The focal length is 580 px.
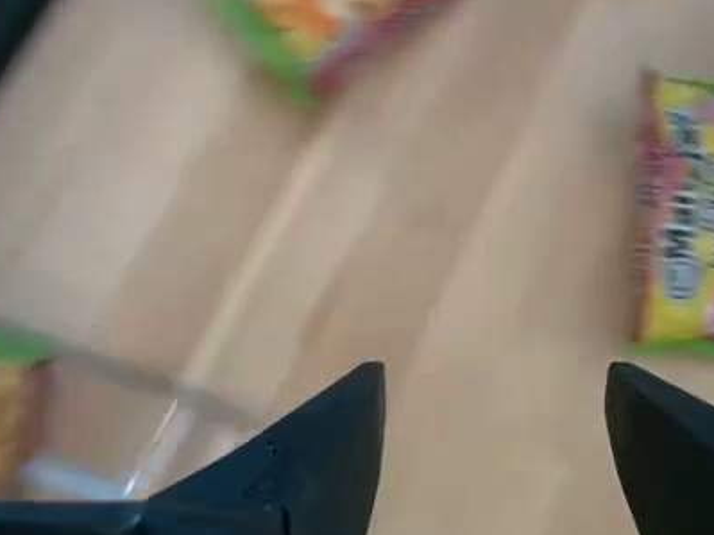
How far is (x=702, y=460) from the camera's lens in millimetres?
66

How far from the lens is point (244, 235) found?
0.998 feet

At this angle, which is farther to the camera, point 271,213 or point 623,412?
point 271,213

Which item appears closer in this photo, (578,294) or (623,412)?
(623,412)

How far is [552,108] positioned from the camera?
1.022 ft

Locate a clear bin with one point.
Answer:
(24,412)

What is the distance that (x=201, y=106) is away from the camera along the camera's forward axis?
1.035ft

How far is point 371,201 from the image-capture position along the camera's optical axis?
12.03 inches

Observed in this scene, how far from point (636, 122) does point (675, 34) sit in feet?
0.199

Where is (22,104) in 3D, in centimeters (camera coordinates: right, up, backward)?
(-16.5, 8.1, -31.7)

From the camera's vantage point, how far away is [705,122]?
0.263 meters

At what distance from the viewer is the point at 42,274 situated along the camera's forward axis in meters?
0.303

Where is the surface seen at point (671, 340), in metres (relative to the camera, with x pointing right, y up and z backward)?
(0.152, -0.035, -0.261)

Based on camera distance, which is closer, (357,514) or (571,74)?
(357,514)

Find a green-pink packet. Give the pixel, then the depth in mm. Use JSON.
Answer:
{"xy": [337, 9], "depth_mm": 299}

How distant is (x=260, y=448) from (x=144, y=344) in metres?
0.242

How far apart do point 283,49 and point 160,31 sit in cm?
6.8

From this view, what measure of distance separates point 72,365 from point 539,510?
23.8cm

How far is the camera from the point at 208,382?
0.960 feet
